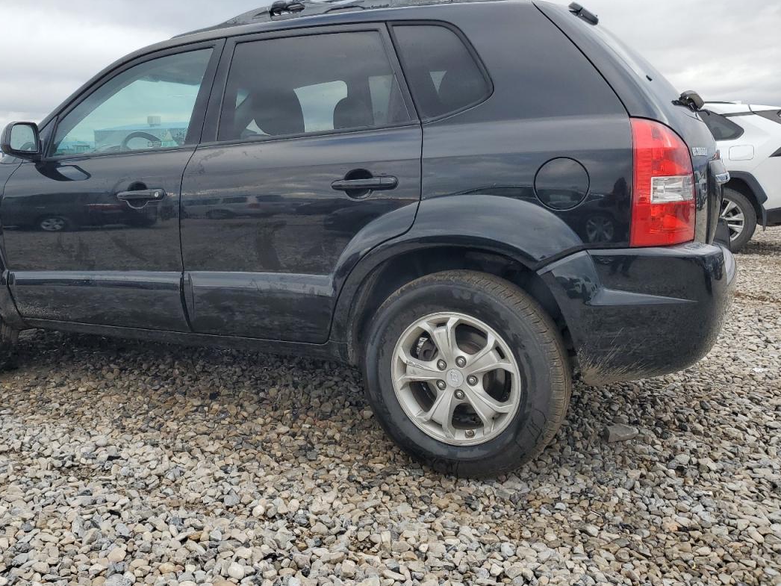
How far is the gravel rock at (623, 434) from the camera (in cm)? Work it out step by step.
Opposite edges: (602, 434), (638, 429)
True size: about 15.3 cm
Apparent size = sqrt((638 - 602)^2 + (434 - 429)^2) = 36 px
Focal length: about 680 px
Distance = focal length * true size / apparent size = 680 * 15.3 / 36 = 289.0 cm
